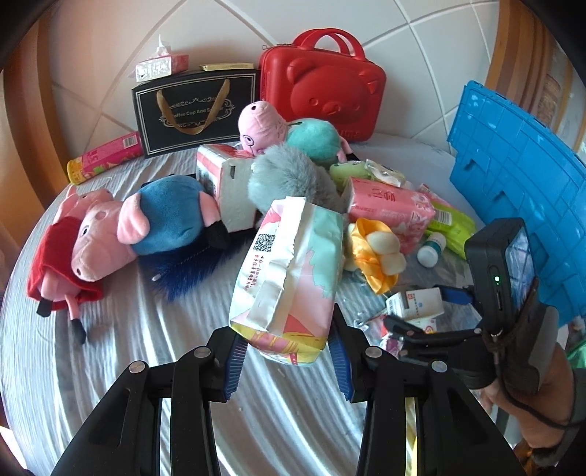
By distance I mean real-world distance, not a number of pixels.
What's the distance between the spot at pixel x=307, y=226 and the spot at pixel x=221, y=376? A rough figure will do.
About 76 millimetres apart.
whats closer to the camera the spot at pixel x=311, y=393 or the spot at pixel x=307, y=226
The spot at pixel x=307, y=226 is closest.
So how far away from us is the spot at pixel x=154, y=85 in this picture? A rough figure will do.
307 millimetres, roughly.
